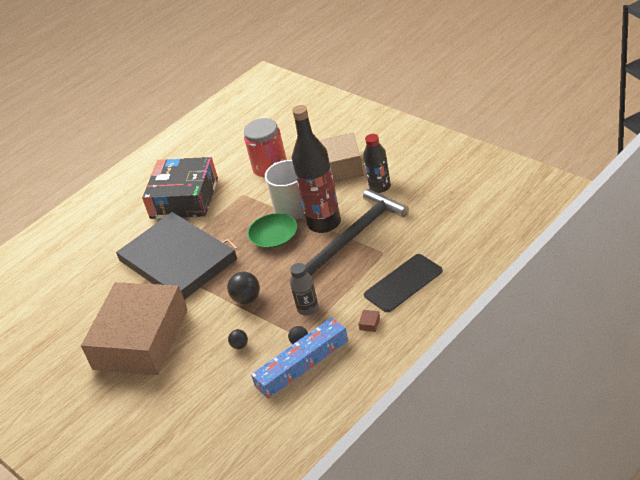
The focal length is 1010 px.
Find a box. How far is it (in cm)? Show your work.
Position in the image: (135, 328)
Endpoints: (114, 371), (153, 284)
Size in the image = sqrt((153 - 114)^2 + (371 - 284)^2) = 95 px
Actual size: about 19.3 cm
Depth = focal length * actual size / size in the image = 1010 * 19.3 / 95 = 205.2 cm
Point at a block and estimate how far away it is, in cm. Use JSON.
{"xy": [369, 320], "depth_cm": 194.4}
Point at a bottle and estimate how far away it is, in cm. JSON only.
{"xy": [303, 290], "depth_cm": 196.1}
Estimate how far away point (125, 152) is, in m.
4.141
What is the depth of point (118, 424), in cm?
188.0
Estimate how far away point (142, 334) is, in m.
1.942
